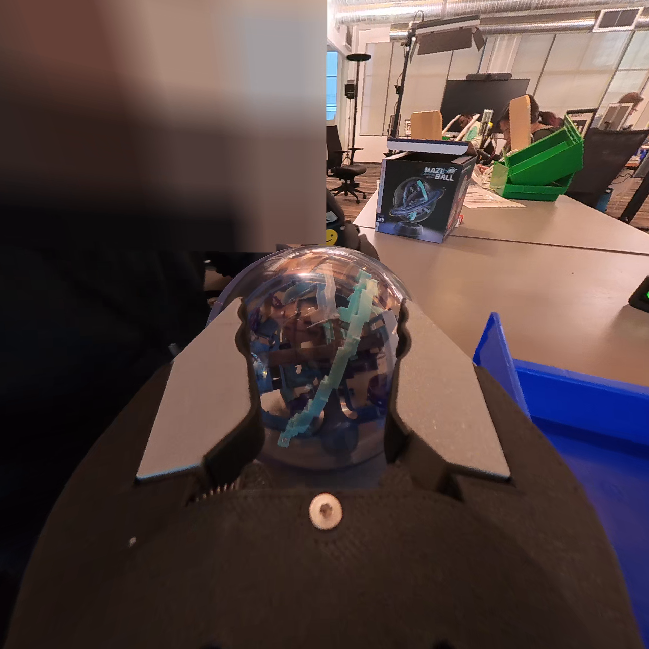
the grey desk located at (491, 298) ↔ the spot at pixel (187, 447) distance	48.9 cm
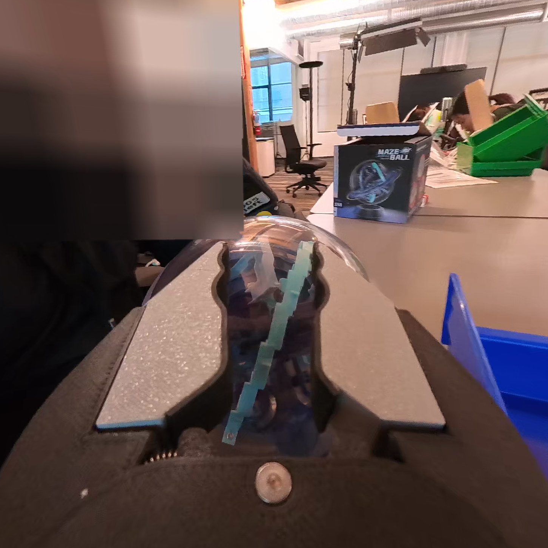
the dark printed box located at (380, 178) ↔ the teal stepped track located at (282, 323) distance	61.0 cm
